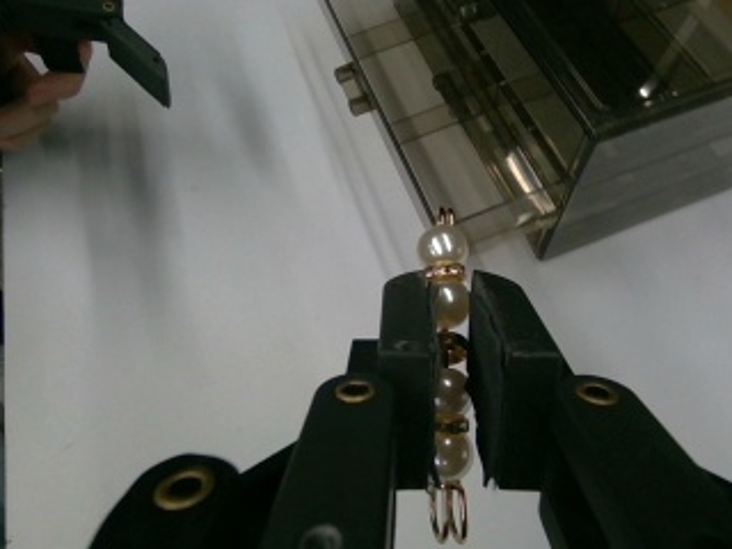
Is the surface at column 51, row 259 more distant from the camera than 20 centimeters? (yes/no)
Yes

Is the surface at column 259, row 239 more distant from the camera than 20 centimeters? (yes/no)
Yes

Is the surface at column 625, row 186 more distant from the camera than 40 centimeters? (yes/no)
No

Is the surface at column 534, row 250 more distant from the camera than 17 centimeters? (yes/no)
Yes

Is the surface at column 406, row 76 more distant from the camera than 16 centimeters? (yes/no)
Yes

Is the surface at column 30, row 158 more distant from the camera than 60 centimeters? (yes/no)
No

